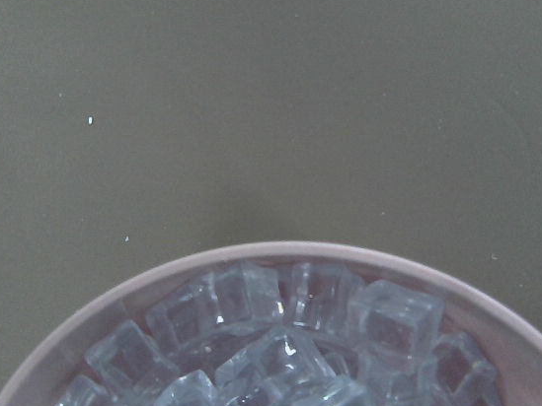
Query: What's the camera-distance offset of the point at 95,140 beyond the point at 59,354?
Result: 0.090 m
Query: Please determine whether the point at 379,301 is closer to the camera than the point at 257,103. (yes/no)
Result: yes
Query: Next, the distance between the point at 59,354 and the point at 404,155.
Result: 0.163 m
Query: So how far away from us is the point at 539,133 in this picture?
Result: 0.211 m
